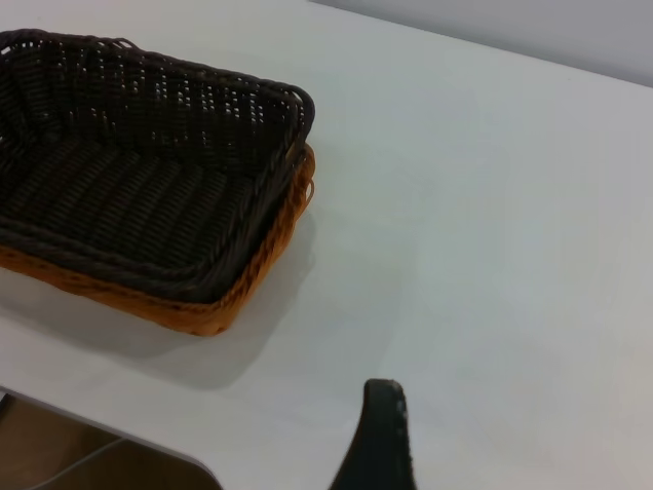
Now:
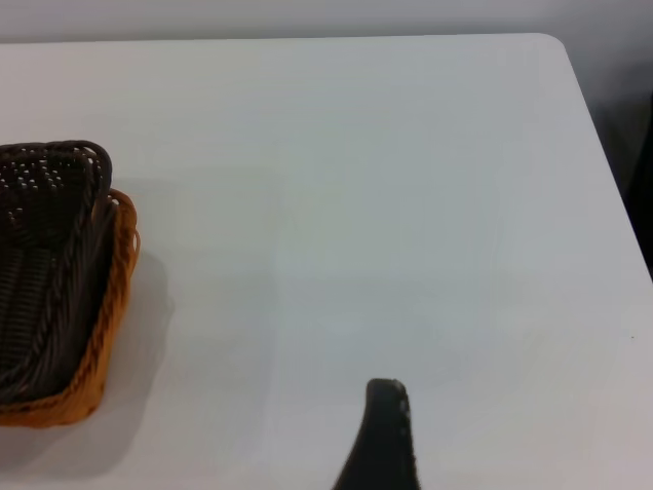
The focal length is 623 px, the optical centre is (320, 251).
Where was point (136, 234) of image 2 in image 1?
[311, 185]
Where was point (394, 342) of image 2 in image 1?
[516, 367]
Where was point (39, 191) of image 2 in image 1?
[239, 121]
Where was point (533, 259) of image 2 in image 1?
out of view
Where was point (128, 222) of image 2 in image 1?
[307, 172]
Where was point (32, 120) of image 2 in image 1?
[233, 57]
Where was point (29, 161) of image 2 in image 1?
[240, 91]
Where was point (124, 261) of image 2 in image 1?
[295, 206]
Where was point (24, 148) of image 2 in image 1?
[240, 78]
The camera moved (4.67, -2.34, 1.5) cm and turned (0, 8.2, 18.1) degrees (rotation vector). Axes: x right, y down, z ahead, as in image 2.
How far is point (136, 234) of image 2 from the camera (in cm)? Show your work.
Match in image 1: (311, 185)
Lens distortion: small
With the camera's turn undone = (311, 185) rotated by (0, -8.2, -18.1) degrees = (202, 204)
Disparity in x = 202 - 136 = 66 px
Pixels from centre = 202 - 320 = -118 px
Depth = (focal length * move right - pixels from centre * move ahead) / disparity = (623 * 4.67 - (-118) * 1.5) / 66 = (2909.41 - (-177)) / 66 = 3086.41 / 66 = 46.8 cm
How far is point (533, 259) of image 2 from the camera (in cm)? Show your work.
Match in image 1: out of view, so can't triangulate
Estimated depth: about 56.3 cm
